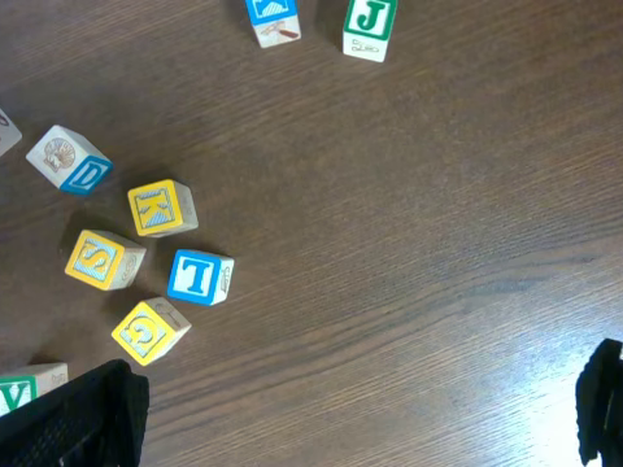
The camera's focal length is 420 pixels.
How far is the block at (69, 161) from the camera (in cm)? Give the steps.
Actual size ≈ 3.4 cm
Edges: (51, 182), (87, 142)
Size in pixels = √((87 − 51)² + (182 − 142)²) = 54 px
Distance from the camera = focal length × actual size / size in pixels = 420 × 3.4 / 54 = 26.4 cm
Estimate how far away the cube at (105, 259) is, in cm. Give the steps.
Actual size ≈ 3.4 cm
Edges: (94, 285), (116, 235)
Size in pixels = √((116 − 94)² + (285 − 235)²) = 55 px
Distance from the camera = focal length × actual size / size in pixels = 420 × 3.4 / 55 = 26.0 cm
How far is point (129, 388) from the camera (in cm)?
8.7
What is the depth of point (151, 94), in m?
0.304
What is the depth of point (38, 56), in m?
0.306
